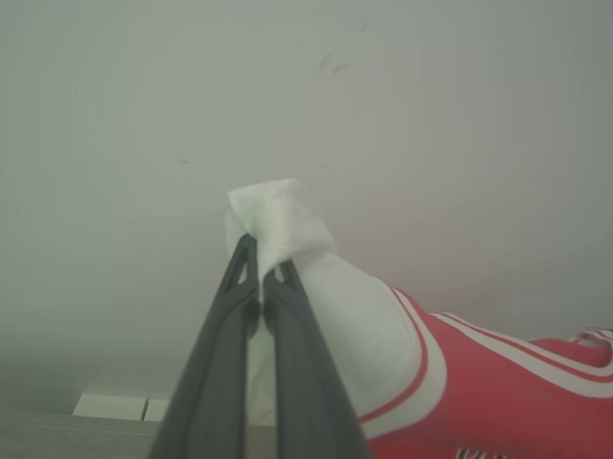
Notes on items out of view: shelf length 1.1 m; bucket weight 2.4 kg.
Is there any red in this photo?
Yes, there is.
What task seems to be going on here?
Picking up or handling a garment
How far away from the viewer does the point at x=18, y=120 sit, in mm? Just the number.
227
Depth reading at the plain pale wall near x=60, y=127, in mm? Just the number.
234
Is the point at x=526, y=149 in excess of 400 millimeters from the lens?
Nope
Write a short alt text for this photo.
A dark gripper holds up part of a red and white piece of fabric in front of a pale surface.
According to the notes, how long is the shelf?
1.1 m
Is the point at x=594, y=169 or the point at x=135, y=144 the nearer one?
point at x=135, y=144
